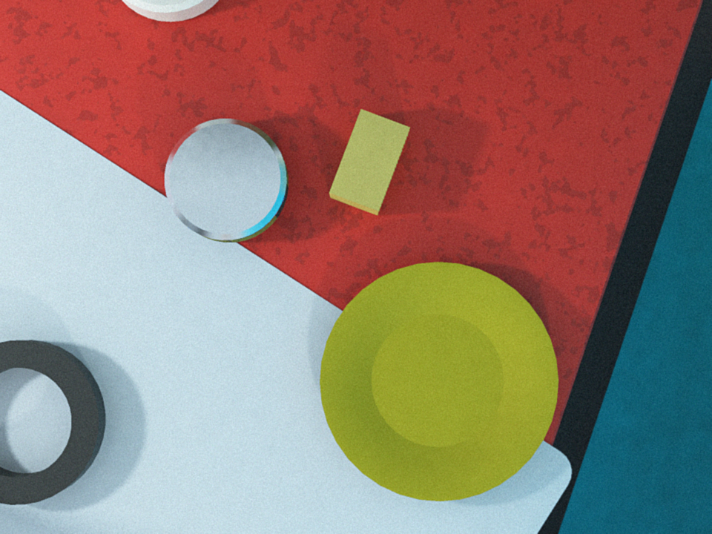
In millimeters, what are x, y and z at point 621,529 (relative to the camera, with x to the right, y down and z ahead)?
(302, 298, 1423)

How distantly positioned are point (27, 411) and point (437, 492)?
0.977 feet

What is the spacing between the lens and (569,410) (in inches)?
68.62

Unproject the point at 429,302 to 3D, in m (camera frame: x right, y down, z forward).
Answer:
(0.052, 0.025, 0.888)

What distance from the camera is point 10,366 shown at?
2.855 feet

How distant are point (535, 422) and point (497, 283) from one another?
0.101 m

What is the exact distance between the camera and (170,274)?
2.943 ft

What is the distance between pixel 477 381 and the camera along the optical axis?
89.0 cm

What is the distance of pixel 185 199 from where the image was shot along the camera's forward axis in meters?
0.864

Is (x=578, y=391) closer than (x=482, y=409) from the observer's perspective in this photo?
No

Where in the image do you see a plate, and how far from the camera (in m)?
(439,381), 0.890 m

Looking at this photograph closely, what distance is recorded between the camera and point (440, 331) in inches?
35.10

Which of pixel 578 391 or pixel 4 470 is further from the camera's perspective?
pixel 578 391

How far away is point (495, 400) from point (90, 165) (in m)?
0.336

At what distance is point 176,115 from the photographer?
90.3 centimetres

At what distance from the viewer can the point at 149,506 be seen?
890 millimetres

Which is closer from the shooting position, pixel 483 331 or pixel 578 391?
pixel 483 331

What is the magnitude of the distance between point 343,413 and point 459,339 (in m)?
0.098
